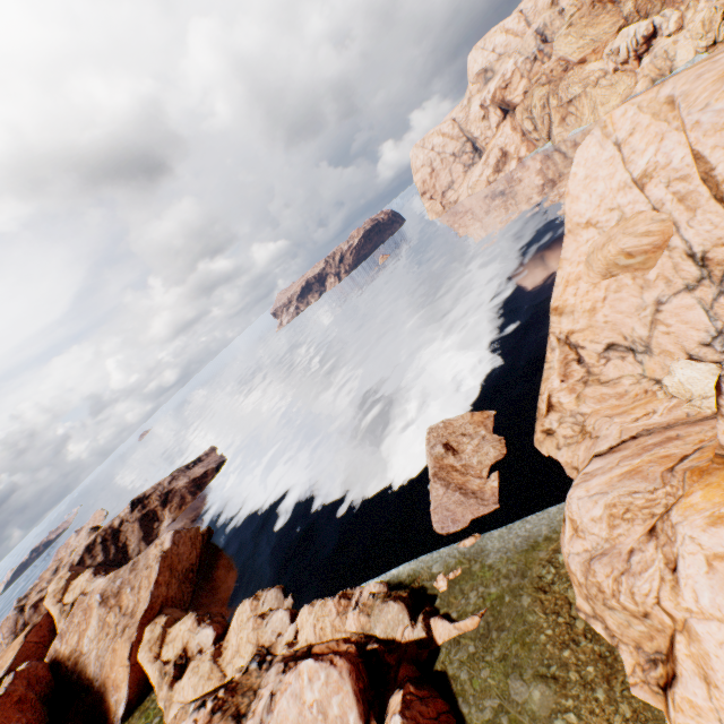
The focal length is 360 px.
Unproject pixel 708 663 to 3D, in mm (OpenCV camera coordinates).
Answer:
(11681, 10156, 12195)

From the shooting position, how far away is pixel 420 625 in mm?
24328

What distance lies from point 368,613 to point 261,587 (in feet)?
75.4

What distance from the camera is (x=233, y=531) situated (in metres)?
60.3

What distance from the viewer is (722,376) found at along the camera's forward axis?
46.9 ft

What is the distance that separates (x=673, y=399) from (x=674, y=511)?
10501 mm

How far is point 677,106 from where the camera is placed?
60.7 ft

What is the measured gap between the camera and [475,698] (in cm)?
1902

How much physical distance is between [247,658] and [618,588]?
31.9 m

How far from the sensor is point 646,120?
2131 centimetres

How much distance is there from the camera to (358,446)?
54.0m

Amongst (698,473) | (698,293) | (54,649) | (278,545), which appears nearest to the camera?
(698,473)

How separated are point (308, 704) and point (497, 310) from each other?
5148 centimetres

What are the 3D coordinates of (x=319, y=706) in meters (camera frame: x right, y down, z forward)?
(-2.37, 19.24, 20.22)

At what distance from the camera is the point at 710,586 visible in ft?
40.1

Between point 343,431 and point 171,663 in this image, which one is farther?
point 343,431

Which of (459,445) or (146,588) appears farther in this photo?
(146,588)

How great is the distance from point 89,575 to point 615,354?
93875mm

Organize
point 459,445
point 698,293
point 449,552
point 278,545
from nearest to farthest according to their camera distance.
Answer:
point 698,293, point 449,552, point 459,445, point 278,545

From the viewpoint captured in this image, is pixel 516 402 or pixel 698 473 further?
pixel 516 402

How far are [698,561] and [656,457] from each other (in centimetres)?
703

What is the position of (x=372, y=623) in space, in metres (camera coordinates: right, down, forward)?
(0.78, 18.97, 26.22)

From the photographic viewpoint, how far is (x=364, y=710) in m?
20.0
